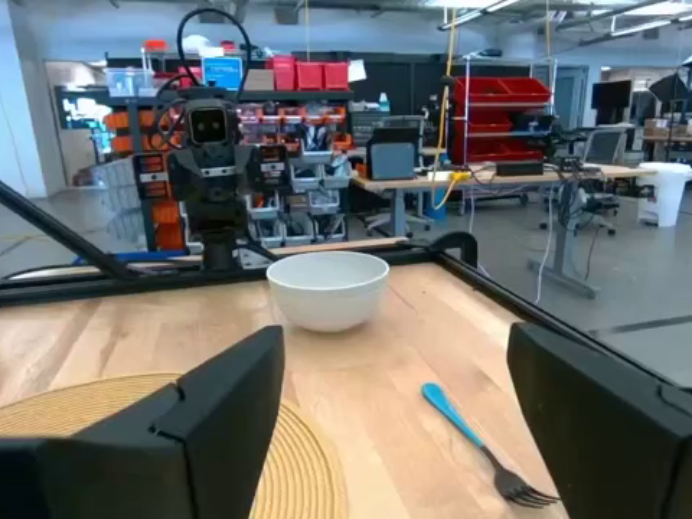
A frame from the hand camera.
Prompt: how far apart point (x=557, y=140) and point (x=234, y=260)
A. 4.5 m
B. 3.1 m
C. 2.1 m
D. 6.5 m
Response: B

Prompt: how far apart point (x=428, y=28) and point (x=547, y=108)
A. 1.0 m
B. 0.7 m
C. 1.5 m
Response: C

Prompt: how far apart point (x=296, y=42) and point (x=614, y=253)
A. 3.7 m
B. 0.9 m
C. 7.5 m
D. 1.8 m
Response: A

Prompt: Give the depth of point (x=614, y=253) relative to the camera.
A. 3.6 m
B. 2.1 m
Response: A

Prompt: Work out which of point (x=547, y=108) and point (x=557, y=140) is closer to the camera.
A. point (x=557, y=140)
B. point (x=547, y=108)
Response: A

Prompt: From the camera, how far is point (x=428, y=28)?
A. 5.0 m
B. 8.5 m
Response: A

